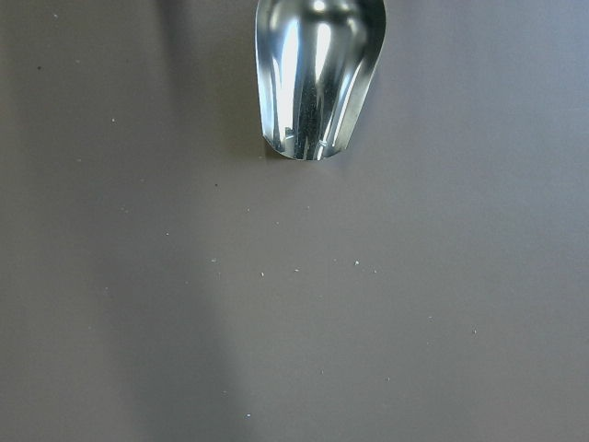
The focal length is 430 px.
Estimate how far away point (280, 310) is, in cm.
35.9
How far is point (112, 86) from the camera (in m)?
0.342
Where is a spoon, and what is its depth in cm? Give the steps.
Position in the image: (317, 46)
Edge pixels: (258, 80), (371, 80)
Size in the image = 371 - 258 = 113 px
Actual size ≈ 8.7 cm
Distance = focal length × actual size / size in the image = 430 × 8.7 / 113 = 33.1 cm
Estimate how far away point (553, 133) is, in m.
0.363
